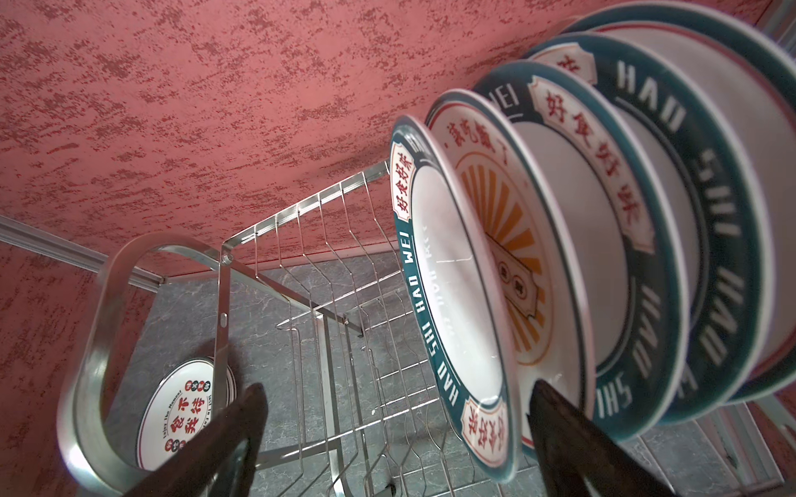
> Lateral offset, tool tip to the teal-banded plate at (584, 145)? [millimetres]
right by 71mm
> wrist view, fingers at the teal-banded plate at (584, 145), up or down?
up
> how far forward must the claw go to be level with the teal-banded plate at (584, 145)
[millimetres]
46mm
